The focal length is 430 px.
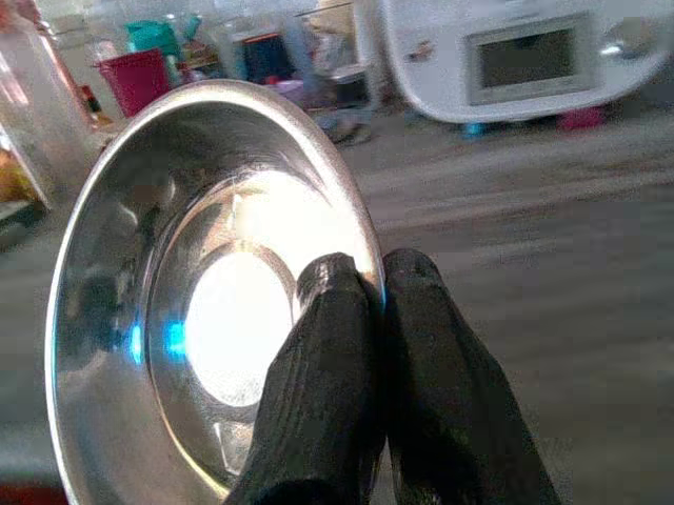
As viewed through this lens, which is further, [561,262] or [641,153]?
[641,153]

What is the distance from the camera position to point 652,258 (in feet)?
0.663

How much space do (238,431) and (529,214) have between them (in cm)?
21.0

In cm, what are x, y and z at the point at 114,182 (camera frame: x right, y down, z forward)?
(-7.7, -2.2, 14.8)

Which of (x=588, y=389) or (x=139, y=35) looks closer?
(x=588, y=389)

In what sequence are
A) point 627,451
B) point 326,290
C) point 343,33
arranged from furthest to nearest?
point 343,33
point 627,451
point 326,290

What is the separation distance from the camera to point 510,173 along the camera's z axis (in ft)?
1.050

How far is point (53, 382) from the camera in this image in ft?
0.496

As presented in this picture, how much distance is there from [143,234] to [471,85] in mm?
365

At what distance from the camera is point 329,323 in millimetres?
69

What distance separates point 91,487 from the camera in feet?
0.458

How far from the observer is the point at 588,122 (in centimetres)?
36.4

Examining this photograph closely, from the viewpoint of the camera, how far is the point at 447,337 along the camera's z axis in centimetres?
6.6

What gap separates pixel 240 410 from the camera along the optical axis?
0.468 feet

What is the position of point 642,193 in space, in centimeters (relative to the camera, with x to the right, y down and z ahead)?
(18.3, -3.1, 25.5)

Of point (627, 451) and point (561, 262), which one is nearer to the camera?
point (627, 451)

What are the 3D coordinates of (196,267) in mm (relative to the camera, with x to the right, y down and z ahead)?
(-53, 8, 159)

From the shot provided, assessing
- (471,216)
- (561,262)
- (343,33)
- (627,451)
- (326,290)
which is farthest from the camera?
(343,33)

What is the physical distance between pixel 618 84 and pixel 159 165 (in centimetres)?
39.8

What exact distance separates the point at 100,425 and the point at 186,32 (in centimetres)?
70.5

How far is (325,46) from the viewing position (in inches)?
25.29

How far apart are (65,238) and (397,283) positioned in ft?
0.425

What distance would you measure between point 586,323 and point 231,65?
0.689m
